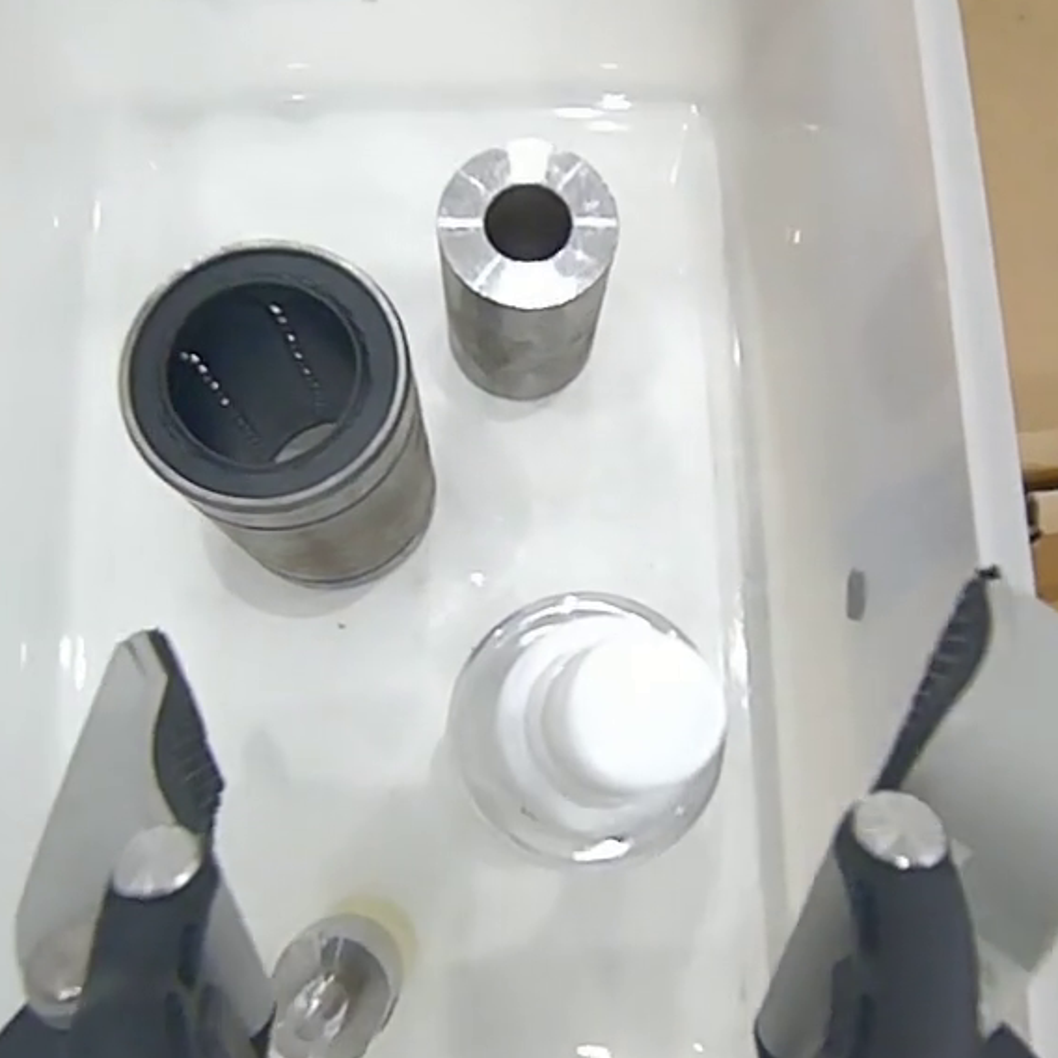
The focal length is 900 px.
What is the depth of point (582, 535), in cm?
22.7
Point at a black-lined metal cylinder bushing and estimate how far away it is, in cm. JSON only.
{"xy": [263, 380], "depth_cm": 19.2}
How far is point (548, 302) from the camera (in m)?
0.18
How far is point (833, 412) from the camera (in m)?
0.19
